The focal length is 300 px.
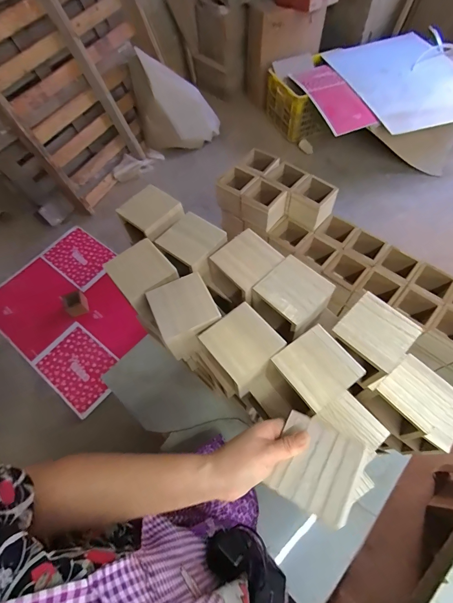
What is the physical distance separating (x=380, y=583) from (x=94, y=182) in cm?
245.7

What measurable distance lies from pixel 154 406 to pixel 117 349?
2.506 ft

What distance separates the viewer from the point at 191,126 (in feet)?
6.552

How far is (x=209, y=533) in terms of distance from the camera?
1.668 feet

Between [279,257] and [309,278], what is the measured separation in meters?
0.059

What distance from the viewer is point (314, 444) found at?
0.355 metres

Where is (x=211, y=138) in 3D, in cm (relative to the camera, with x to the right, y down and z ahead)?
(-10.8, -116.3, 217.4)

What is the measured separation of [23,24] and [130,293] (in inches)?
68.44

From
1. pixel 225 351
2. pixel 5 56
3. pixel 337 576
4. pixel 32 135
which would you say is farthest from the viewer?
pixel 32 135

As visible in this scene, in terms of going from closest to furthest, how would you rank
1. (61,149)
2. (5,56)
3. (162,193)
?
(162,193)
(5,56)
(61,149)

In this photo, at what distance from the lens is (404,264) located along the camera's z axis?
2.742 ft

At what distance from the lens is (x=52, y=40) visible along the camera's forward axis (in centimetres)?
151.6

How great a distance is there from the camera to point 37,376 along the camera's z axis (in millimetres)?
1498

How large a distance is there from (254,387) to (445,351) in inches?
21.67

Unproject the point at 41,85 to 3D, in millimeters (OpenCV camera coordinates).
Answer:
(-938, -1095, 1545)

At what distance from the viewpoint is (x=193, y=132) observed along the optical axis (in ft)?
6.651

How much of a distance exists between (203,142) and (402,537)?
2.426 m

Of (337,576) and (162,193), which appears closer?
(162,193)

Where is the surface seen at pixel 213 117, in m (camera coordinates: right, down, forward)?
(-0.086, -1.208, 1.998)

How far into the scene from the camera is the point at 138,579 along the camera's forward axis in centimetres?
26.0

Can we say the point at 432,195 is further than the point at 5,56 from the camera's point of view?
Yes

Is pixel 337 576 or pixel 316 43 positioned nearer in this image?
pixel 337 576

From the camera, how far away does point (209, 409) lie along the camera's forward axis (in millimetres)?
882
